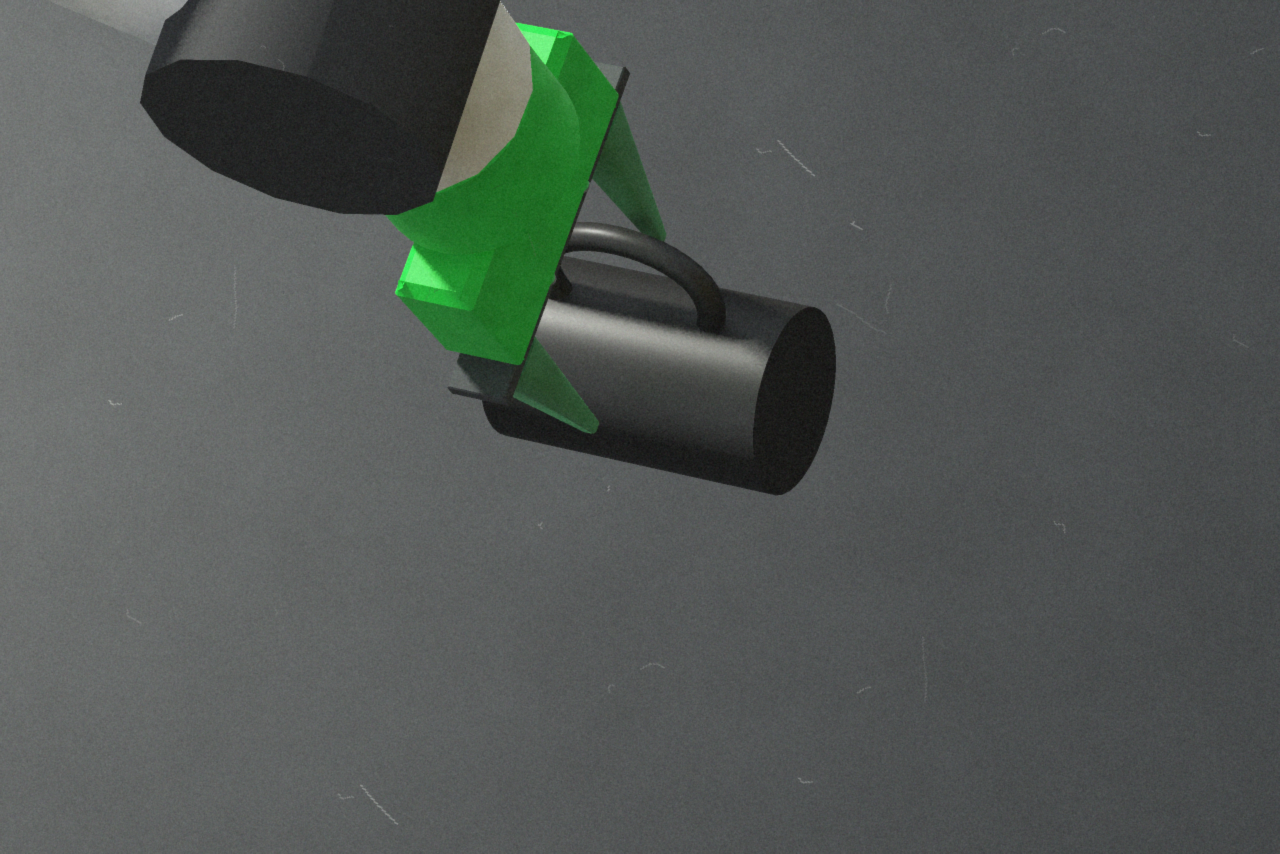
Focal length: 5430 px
- the spot at pixel 1094,527 z-depth: 2.13 m
- est. distance the spot at pixel 597,373 to the mug seen at 681,368: 0.03 m
- sensor-to-spot at pixel 597,373 distance: 1.86 m
- nearer item, the spot at pixel 706,251 vs the spot at pixel 516,383: the spot at pixel 516,383
- the mug seen at 681,368 z distance from camera: 1.85 m
